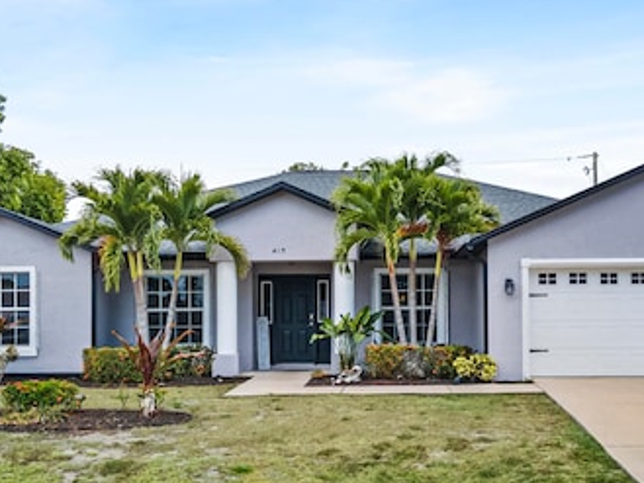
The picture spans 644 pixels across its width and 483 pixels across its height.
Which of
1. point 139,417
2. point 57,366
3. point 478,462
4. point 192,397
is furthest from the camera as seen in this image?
point 57,366

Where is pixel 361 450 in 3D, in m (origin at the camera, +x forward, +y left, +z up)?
(8.65, -0.42, -2.24)

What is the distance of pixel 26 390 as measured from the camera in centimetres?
1097

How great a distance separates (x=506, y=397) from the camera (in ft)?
40.2

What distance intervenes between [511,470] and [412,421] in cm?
294

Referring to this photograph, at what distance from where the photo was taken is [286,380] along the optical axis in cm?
1505

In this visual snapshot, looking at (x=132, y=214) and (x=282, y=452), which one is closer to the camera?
(x=282, y=452)

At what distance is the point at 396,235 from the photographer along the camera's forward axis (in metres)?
14.3

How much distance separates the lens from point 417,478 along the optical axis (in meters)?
7.37

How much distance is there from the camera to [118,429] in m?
10.3

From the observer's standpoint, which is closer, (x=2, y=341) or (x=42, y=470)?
(x=42, y=470)

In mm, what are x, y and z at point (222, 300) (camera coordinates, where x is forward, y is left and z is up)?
(15788, 1905, -1136)

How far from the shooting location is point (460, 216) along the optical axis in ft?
46.8

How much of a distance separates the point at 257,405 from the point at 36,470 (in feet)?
14.4

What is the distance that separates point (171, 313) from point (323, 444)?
6816 millimetres

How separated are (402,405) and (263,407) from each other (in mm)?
2025

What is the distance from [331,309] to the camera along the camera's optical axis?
55.2ft

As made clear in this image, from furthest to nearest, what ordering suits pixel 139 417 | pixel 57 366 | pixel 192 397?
pixel 57 366
pixel 192 397
pixel 139 417

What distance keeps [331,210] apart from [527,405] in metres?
5.92

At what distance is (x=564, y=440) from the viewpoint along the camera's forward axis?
8.81 m

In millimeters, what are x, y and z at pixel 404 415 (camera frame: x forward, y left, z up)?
(10874, -1110, -2348)

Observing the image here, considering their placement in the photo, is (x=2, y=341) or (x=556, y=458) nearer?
(x=556, y=458)

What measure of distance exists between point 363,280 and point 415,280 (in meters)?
1.10
